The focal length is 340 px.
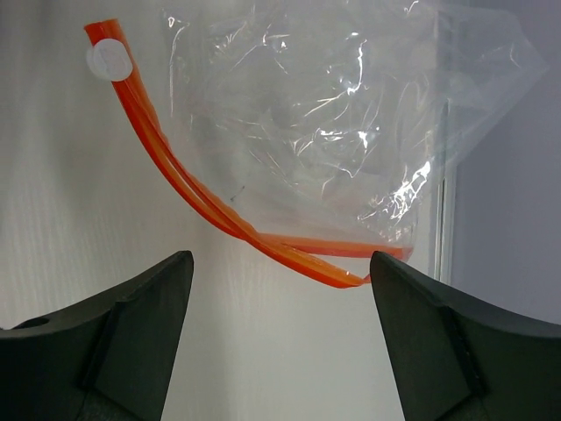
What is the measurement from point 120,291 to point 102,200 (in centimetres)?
12.6

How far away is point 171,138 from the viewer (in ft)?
0.697

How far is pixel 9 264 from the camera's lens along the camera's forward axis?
7.51 inches

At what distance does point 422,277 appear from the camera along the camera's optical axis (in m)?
0.113

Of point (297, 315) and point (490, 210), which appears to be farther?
point (490, 210)

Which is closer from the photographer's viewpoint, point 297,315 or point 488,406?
point 488,406

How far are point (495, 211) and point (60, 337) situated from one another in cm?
34.6

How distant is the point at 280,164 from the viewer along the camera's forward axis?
0.244 metres

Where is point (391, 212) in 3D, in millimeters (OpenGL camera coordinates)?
(91, 1, -291)

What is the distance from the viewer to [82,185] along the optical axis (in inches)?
7.81

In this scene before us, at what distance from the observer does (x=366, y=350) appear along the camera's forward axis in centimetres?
30.6

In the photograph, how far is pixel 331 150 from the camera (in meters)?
0.259

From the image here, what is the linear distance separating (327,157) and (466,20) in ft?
0.618

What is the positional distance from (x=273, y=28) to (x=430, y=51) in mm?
140

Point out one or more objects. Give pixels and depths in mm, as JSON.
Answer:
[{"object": "wall", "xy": [491, 219], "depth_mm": 319}, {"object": "zip-top bag", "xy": [333, 132], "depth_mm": 257}]

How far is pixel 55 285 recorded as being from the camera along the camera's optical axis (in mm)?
201

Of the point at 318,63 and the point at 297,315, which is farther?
the point at 297,315

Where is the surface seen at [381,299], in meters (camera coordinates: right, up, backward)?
(0.038, -0.033, -0.134)
